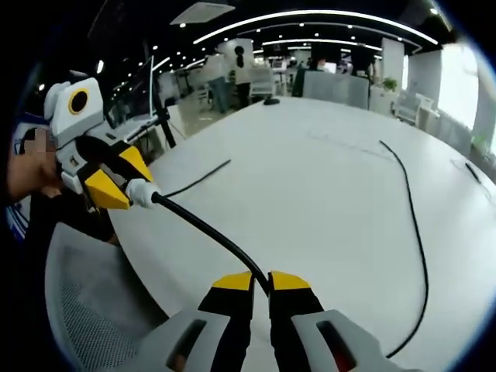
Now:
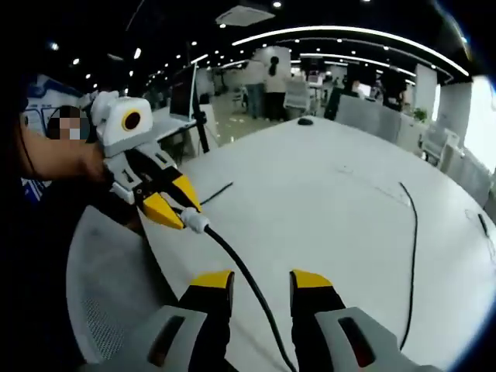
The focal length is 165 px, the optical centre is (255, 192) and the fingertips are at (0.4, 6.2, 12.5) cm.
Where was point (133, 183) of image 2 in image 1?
[78, 166]
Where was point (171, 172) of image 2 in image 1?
[119, 146]
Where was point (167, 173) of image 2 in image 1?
[114, 148]
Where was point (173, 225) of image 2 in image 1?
[120, 205]
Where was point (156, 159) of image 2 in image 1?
[105, 138]
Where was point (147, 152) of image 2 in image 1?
[97, 134]
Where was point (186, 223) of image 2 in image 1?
[132, 198]
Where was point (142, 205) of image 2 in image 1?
[86, 188]
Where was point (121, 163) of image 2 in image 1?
[70, 151]
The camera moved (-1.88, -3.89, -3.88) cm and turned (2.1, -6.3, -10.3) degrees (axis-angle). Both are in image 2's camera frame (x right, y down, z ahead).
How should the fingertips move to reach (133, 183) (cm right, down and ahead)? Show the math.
Same point in image 1: (78, 166)
Lens distortion: too large to triangulate
Depth by eye: about 14.5 cm
Right of the camera: about -13.4 cm
Down from the camera: about -1.1 cm
Offset = (right, down, depth) - fingertips = (-13.4, -1.1, 14.5) - (0.4, 6.2, 12.5) = (-13.8, -7.3, 2.0) cm
Between the fingers? no
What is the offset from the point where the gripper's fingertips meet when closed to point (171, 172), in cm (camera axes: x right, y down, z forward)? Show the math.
Same point in image 1: (119, 146)
Lens distortion: too large to triangulate
Depth by eye: about 17.7 cm
Right of the camera: about -9.9 cm
Down from the camera: about -2.4 cm
Offset = (right, down, depth) - fingertips = (-9.9, -2.4, 17.7) - (0.4, 6.2, 12.5) = (-10.3, -8.6, 5.2) cm
Between the fingers? no
